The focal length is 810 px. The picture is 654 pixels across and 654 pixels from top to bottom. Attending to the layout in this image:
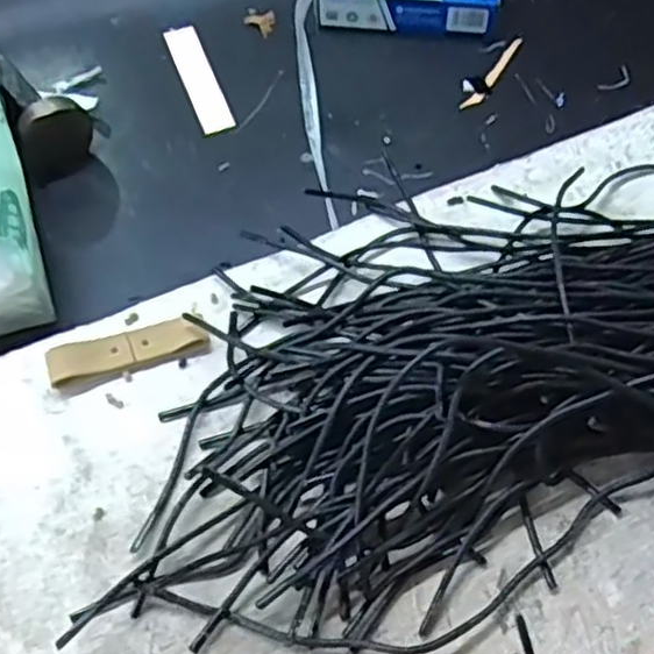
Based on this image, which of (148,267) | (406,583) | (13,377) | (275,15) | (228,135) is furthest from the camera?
(275,15)

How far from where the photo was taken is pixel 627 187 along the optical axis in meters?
0.372

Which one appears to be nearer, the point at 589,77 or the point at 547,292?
the point at 547,292

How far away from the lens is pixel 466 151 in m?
0.427

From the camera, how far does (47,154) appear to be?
414 millimetres

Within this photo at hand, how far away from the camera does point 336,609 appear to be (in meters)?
0.270

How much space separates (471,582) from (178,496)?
10.8cm

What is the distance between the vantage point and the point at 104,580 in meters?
0.277

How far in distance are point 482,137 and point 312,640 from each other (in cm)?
28.0

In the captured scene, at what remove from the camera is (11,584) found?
278 millimetres

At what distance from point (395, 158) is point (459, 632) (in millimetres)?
250

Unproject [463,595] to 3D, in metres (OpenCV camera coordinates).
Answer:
(0.047, 0.092, 0.271)

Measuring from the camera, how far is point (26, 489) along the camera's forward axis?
297mm

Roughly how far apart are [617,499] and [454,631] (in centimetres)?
8.0

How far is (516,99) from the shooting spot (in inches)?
17.58

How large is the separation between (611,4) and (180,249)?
31.3cm

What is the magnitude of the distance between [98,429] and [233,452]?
0.053 metres

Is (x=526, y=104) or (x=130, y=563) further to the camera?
(x=526, y=104)

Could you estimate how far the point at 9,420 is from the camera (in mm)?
313

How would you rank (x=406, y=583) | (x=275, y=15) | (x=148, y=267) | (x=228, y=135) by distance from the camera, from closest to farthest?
(x=406, y=583) → (x=148, y=267) → (x=228, y=135) → (x=275, y=15)

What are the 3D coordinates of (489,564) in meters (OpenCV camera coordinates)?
(0.057, 0.084, 0.278)

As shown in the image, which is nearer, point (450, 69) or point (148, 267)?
point (148, 267)

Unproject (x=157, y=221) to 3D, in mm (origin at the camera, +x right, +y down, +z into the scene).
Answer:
(-83, -52, 407)
